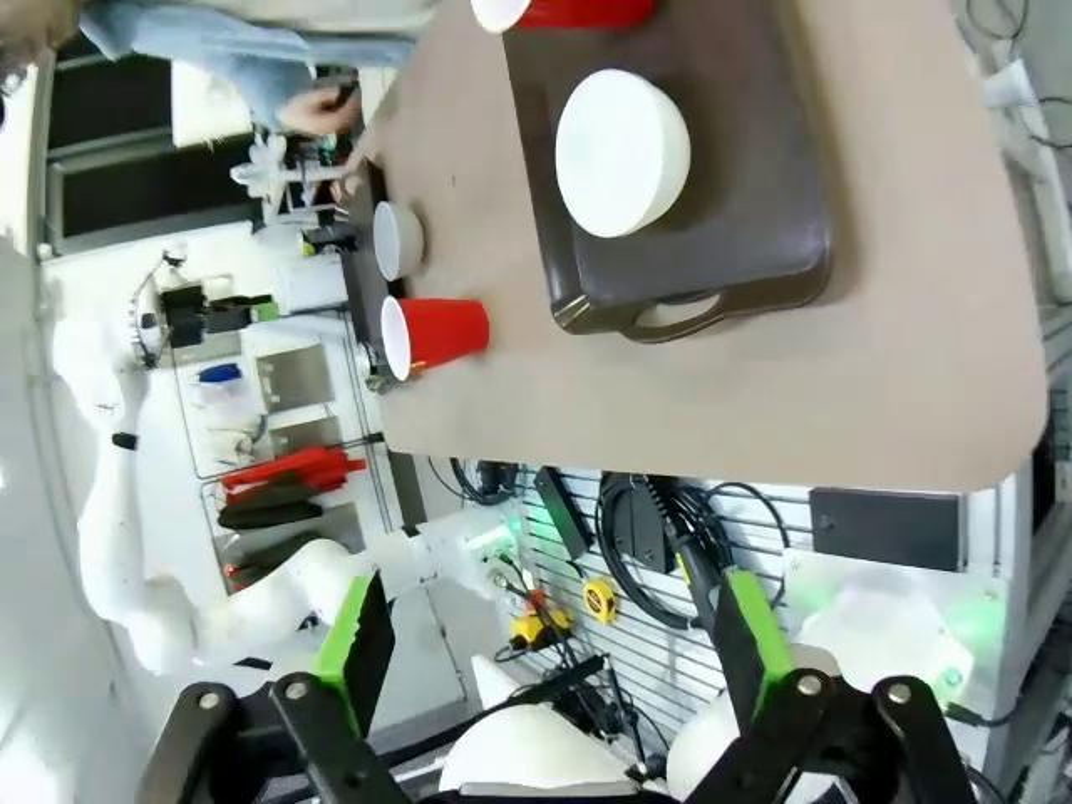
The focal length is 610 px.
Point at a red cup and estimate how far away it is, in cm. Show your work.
Location: (429, 334)
Edge pixels: (384, 339), (488, 339)
Span in the image = 488 − 384 = 104 px
True span ≈ 12.4 cm
Depth = focal length × true span / span in the image = 610 × 12.4 / 104 = 72.7 cm
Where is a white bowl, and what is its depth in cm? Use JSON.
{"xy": [623, 146], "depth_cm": 35.9}
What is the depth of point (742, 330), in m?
0.391
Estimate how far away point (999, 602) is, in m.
0.369
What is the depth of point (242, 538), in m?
3.919
